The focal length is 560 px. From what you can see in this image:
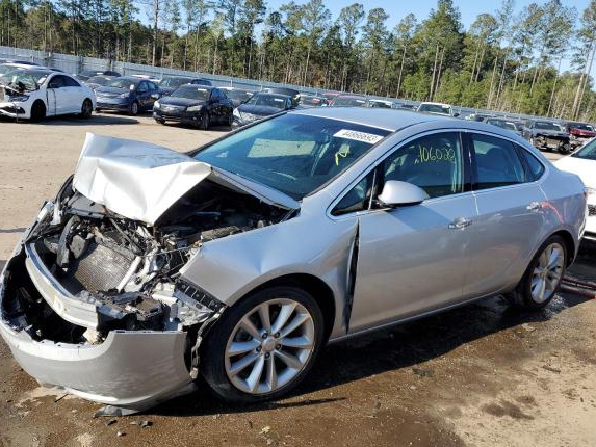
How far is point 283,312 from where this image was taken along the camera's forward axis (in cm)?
319

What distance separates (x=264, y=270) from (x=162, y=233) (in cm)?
63

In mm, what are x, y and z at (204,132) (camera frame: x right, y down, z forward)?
(-3247, -3158, 19413)

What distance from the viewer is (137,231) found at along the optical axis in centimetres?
326

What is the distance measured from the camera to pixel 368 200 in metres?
3.57

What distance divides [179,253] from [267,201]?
593 mm

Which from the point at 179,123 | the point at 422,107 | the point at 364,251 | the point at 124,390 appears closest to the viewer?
the point at 124,390

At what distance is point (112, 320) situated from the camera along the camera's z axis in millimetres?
2675

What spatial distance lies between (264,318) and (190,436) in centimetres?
72

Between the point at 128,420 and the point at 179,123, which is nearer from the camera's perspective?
the point at 128,420

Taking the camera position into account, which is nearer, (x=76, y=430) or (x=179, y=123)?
(x=76, y=430)

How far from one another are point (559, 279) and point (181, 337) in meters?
4.02

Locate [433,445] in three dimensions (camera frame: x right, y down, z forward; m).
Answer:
(0.75, 1.23, 3.11)

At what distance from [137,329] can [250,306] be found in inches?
23.8

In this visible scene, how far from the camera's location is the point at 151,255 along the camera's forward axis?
116 inches

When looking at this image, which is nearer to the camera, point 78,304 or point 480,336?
point 78,304

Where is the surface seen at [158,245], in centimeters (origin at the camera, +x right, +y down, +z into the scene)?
(-75, 12, 303)

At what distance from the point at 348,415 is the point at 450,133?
87.1 inches

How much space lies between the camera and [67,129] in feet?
51.0

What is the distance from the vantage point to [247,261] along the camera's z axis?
9.63 ft

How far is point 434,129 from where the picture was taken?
162 inches

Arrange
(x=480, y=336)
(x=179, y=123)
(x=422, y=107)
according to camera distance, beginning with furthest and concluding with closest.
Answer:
(x=422, y=107), (x=179, y=123), (x=480, y=336)

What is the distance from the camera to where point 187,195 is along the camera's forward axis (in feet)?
11.3
